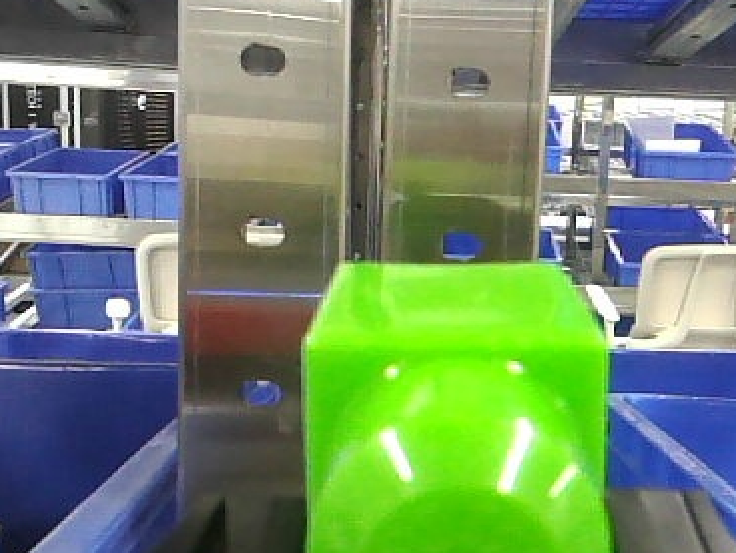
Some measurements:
Question: The green block seen at <455, 444> is how far from the camera? Roughly is fine. Spell it out.
Answer: ninety millimetres

Question: How much distance separates the camera from point <310, 492>? Roughly is fine. Spell it out.
Answer: ninety-six millimetres

Question: Which is at a greater distance from the camera, point <134, 486> or point <533, 332>?
Answer: point <134, 486>

Question: Camera distance of point <589, 44>? Roughly is fine. Spell it out.
Answer: nine hundred ninety-nine millimetres

Question: Has point <250, 130> got more than 600 millimetres of space between it and the camera? Write 1 for yes and 0 for no.
Answer: 0

Question: is the camera less than 600 millimetres away from point <593, 54>
Write 1 for yes and 0 for no.
Answer: 0

Question: how far away is point <643, 26> from the camera in this shot
Roughly is fine. Spell it out.
Answer: nine hundred eighty-six millimetres

Question: Compute the norm of the vector from the green block seen at <455, 444> to point <589, 44>. Roughly is fine. Spell it out.
Answer: nine hundred seventy millimetres

